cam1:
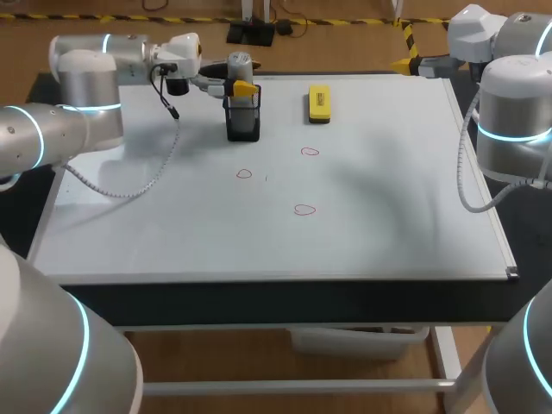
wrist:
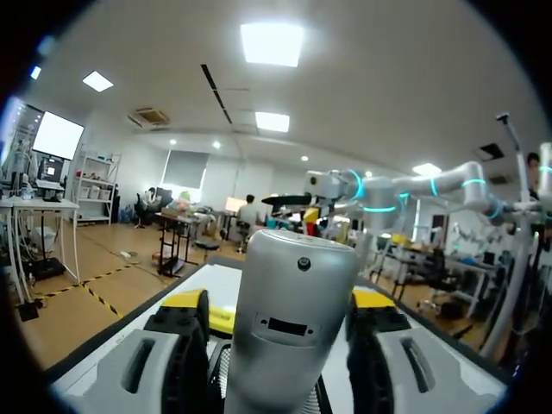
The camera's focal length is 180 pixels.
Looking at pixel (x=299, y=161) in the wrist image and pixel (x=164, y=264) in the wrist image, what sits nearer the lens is pixel (x=164, y=264) in the wrist image.
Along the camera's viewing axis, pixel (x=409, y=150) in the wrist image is 9.1 ft out.
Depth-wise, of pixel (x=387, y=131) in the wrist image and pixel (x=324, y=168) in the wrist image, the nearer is pixel (x=387, y=131) in the wrist image.
